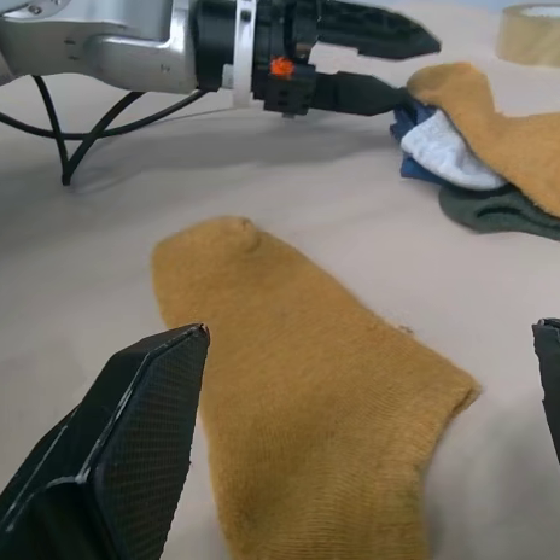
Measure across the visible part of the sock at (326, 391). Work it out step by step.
True size ≈ 8.6 cm
Edges: (204, 426), (443, 359)
Apparent size = sqrt((443 - 204)^2 + (426 - 359)^2) = 248 px
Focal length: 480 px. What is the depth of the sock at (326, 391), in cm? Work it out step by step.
Depth = focal length * true size / apparent size = 480 * 8.6 / 248 = 16.6 cm
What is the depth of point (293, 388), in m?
0.17
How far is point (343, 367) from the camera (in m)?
0.17
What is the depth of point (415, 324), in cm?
19.7
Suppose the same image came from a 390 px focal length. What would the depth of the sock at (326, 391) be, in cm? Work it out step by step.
Depth = focal length * true size / apparent size = 390 * 8.6 / 248 = 13.5 cm
